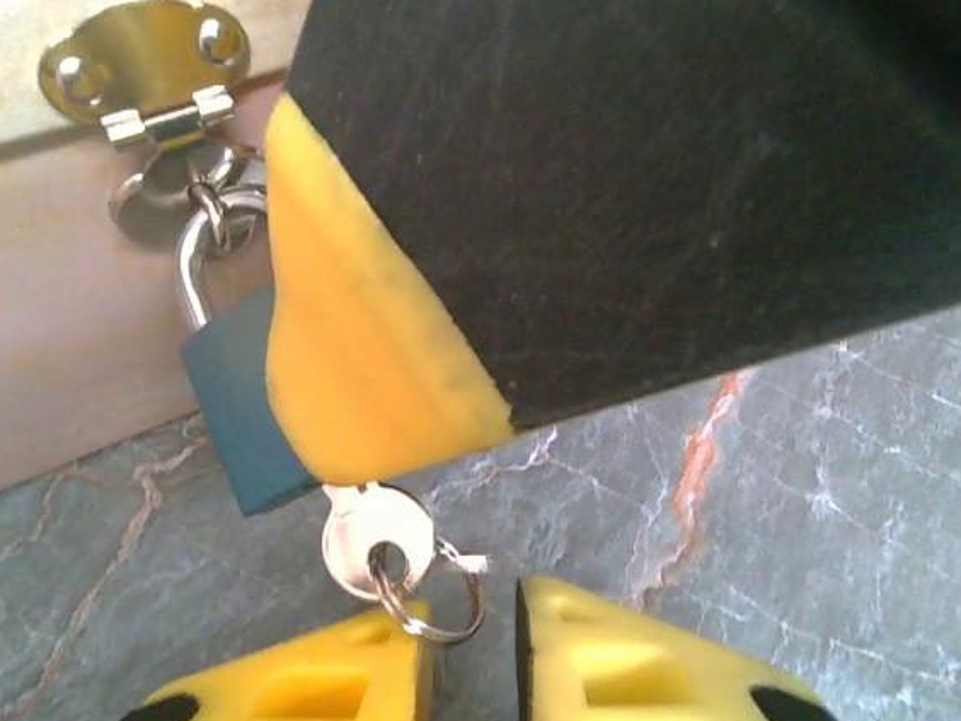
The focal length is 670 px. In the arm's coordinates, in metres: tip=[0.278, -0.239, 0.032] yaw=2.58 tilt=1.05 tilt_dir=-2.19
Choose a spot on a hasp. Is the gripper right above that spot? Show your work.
Hasp: pixel (149, 67)
Spot straight below the gripper: (472, 614)
Gap right in the image ≈ -0.040 m
Gap up in the image ≈ 0.047 m
Image right, in the arm's axes = (cos(yaw), sin(yaw)) = (cos(2.58), sin(2.58)) = (-0.846, 0.533)
Image up, in the arm's axes = (-sin(yaw), cos(yaw)) = (-0.533, -0.846)
Move = gap right * image right + gap up * image up = -0.040 * (-0.846, 0.533) + 0.047 * (-0.533, -0.846) = (0.009, -0.061) m
Goal = tip + move = (0.278, -0.239) + (0.009, -0.061) = (0.287, -0.300) m
Distance to move = sqrt(0.009^2 + (-0.061)^2) = 0.062 m
Lined up (within 0.02 m)? 0.062 >= 0.02, so no
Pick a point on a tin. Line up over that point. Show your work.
Tin: pixel (46, 348)
Spot straight below the gripper: (472, 614)
Gap right in the image ≈ -0.065 m
Gap up in the image ≈ 0.035 m
Image right, in the arm's axes = (cos(yaw), sin(yaw)) = (cos(2.58), sin(2.58)) = (-0.846, 0.533)
Image up, in the arm's axes = (-sin(yaw), cos(yaw)) = (-0.533, -0.846)
Move = gap right * image right + gap up * image up = -0.065 * (-0.846, 0.533) + 0.035 * (-0.533, -0.846) = (0.036, -0.064) m
Goal = tip + move = (0.278, -0.239) + (0.036, -0.064) = (0.314, -0.303) m
Distance to move = sqrt(0.036^2 + (-0.064)^2) = 0.073 m
Lined up before the move (within 0.02 m)? 0.073 >= 0.02, so no
